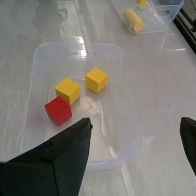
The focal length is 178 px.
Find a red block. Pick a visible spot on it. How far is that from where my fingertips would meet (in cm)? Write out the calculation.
Where the fingertips would meet: at (135, 128), depth ≈ 10.9 cm
Red block: at (57, 110), depth ≈ 27.1 cm
Forward = object depth - fingertip depth = 27.1 - 10.9 = 16.2 cm
Right of the fingertips ≈ -10.3 cm
Down from the fingertips ≈ 0.0 cm
Distance = √(forward² + right² + down²) = √(16.2² + (-10.3)² + 0.0²) = 19.2 cm
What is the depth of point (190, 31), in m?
0.482
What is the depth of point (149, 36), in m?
0.473
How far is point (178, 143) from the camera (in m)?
0.308
